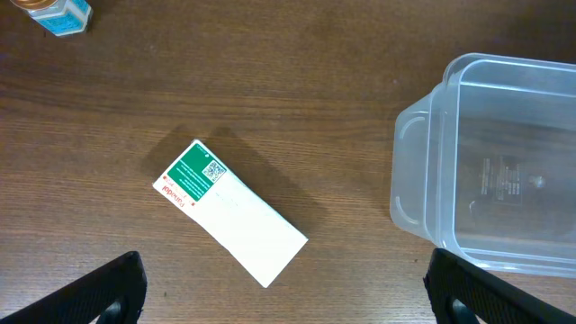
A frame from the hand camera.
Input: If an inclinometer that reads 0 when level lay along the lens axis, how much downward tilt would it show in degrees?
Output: 83°.
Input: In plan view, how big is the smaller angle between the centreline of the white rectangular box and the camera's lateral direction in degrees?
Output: 42°.
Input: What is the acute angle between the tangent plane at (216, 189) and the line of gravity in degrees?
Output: 89°.
